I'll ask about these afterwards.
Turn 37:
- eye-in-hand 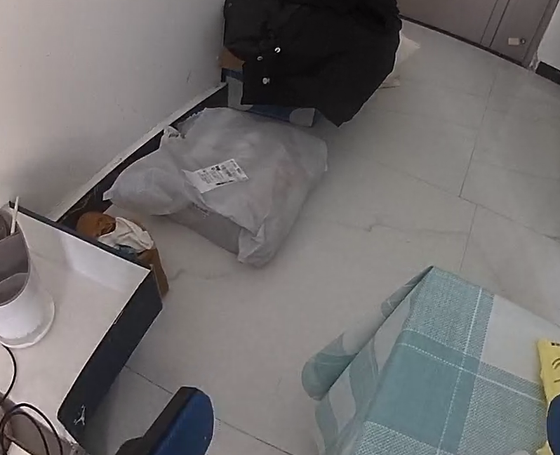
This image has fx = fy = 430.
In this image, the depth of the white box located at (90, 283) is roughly 65.6 centimeters.
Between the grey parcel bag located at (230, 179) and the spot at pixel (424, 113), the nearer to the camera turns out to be the grey parcel bag located at (230, 179).
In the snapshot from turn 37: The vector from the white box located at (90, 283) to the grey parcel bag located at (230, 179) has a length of 32.8 centimeters.
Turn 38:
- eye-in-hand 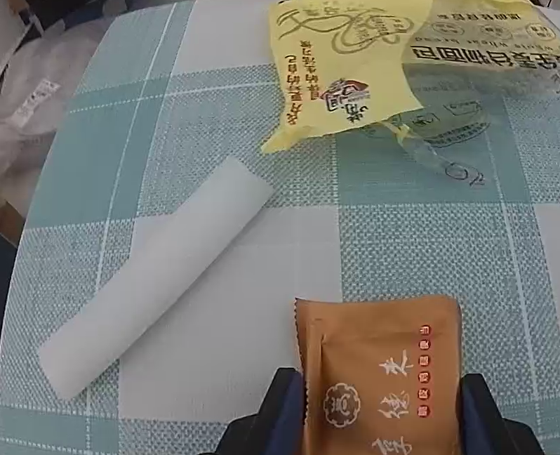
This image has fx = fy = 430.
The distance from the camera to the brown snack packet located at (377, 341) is 11.5 centimeters.
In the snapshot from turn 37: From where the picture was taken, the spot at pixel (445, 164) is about 116.8 centimeters away.
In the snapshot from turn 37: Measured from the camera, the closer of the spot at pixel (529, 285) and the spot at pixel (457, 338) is the spot at pixel (457, 338).
